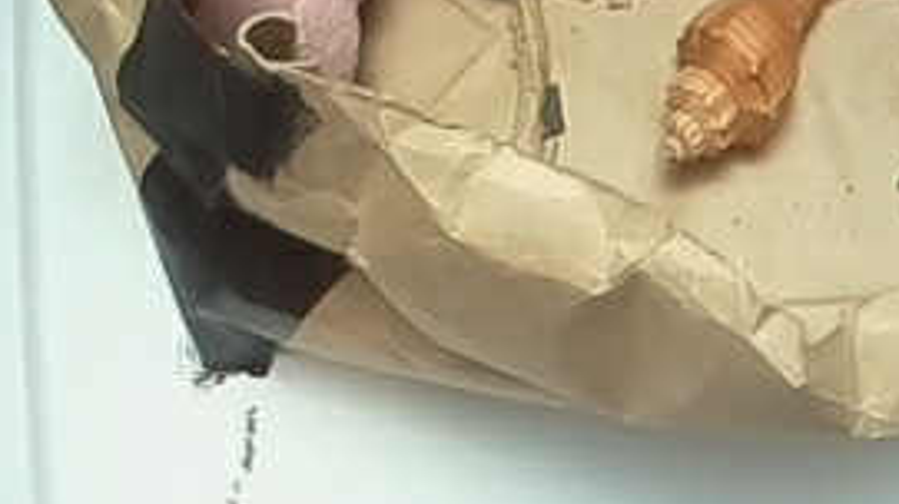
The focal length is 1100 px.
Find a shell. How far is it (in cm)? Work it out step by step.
Position in the image: (758, 48)
Edges: (698, 16), (799, 60)
Size in pixels = √((799 − 698)² + (60 − 16)²) = 110 px
Real size ≈ 2.8 cm
Depth = focal length × real size / size in pixels = 1100 × 2.8 / 110 = 28.0 cm
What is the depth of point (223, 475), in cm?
29.1
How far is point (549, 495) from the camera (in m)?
0.287
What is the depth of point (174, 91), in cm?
18.2
